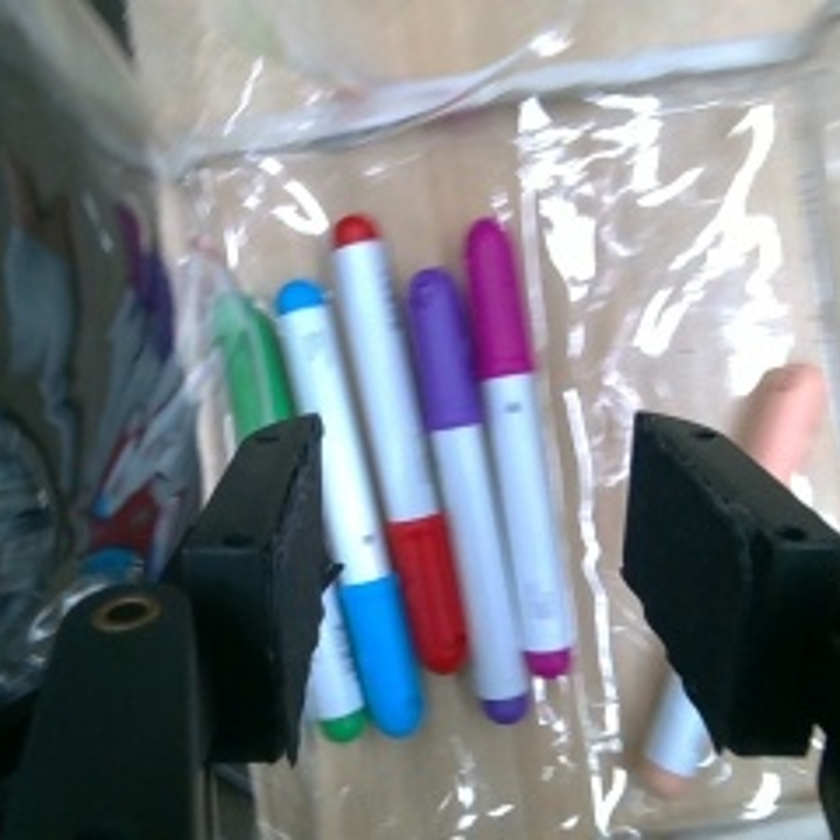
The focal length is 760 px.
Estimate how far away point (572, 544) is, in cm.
23.5
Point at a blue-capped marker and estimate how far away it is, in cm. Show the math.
Position in the image: (369, 589)
Opposite edges: (293, 281), (405, 736)
Apparent size = √((405 − 293)² + (736 − 281)²) = 469 px
True size ≈ 13.6 cm
Distance from the camera = focal length × true size / apparent size = 760 × 13.6 / 469 = 22.0 cm
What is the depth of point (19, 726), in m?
0.065
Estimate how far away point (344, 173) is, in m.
0.232
